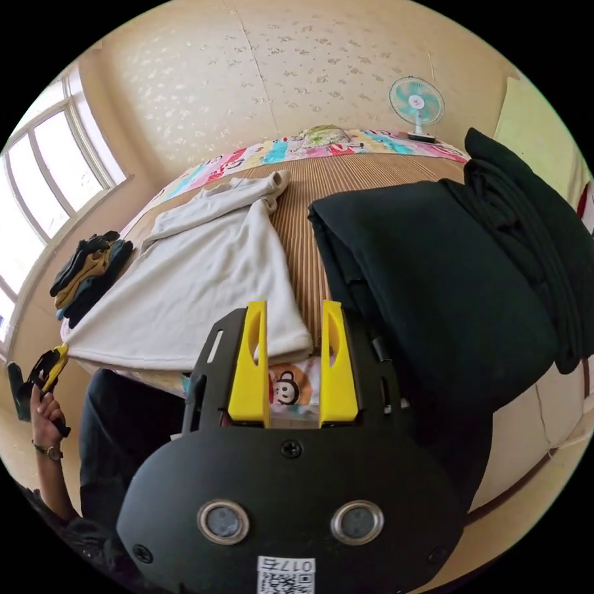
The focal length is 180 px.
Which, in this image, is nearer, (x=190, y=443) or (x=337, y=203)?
(x=190, y=443)

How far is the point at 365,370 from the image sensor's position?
2.88 inches

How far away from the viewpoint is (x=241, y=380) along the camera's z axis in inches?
2.69

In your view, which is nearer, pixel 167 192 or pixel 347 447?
pixel 347 447

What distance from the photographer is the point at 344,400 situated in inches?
2.46

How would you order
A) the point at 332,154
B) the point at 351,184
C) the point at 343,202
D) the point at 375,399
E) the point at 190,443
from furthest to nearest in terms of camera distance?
the point at 332,154 → the point at 351,184 → the point at 343,202 → the point at 375,399 → the point at 190,443

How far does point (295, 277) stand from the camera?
27.9cm

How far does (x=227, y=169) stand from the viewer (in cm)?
80.8

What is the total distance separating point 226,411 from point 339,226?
214 millimetres

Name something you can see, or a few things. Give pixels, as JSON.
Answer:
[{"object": "white long sleeve", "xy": [200, 281]}, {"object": "small fan", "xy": [416, 100]}]

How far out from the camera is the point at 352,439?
4.4cm

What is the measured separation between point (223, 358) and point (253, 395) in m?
0.024

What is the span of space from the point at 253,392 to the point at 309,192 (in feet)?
1.644

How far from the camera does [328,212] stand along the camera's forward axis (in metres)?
0.237

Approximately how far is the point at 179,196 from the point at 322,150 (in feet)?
2.447

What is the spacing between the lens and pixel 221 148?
1170 millimetres

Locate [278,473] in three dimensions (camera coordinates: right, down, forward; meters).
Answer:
(-0.005, 0.047, 0.035)

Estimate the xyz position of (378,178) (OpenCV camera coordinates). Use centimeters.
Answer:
(24.2, -35.2, 45.5)
